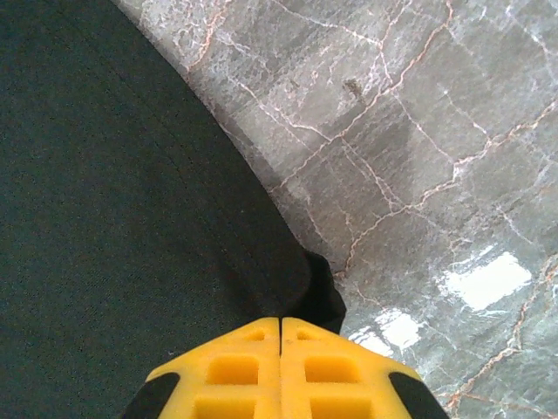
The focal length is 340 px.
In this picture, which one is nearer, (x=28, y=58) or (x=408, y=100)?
(x=408, y=100)

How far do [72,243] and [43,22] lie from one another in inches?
3.18

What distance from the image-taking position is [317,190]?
110mm

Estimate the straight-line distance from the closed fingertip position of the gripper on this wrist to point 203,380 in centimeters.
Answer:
3.4

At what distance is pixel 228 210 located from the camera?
0.370 ft

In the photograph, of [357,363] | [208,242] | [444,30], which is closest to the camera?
[357,363]

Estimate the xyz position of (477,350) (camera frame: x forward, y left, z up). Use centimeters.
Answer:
(10.8, -6.2, -4.6)

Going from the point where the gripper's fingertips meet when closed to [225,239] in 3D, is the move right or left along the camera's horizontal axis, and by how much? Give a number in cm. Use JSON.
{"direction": "left", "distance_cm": 2.0}

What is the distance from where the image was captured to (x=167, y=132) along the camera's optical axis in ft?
0.373

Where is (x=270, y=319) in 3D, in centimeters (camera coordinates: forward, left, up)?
(8.8, 0.3, -2.9)

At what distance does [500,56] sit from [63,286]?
0.574 feet

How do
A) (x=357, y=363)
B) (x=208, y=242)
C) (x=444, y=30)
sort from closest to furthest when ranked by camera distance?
(x=357, y=363) < (x=444, y=30) < (x=208, y=242)

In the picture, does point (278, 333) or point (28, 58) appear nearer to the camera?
point (278, 333)

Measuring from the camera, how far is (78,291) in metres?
0.139

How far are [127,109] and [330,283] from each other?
91 millimetres

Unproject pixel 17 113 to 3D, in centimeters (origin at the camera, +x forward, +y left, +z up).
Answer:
(12.8, 10.0, 3.5)

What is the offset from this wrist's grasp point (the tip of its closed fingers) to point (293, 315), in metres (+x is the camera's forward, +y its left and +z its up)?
(0.019, -0.003, -0.001)

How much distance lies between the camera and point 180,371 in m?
0.064

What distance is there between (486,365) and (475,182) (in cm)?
5.9

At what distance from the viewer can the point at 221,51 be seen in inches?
4.27

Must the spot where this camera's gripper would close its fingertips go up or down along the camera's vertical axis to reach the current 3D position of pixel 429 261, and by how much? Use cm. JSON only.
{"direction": "up", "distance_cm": 1.8}

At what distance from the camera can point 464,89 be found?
0.312 feet

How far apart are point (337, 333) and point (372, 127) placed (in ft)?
0.219

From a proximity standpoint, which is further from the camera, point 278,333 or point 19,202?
point 19,202

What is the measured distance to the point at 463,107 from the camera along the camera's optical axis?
9.6 centimetres

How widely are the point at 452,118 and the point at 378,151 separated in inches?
0.87

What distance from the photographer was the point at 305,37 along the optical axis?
4.02 inches
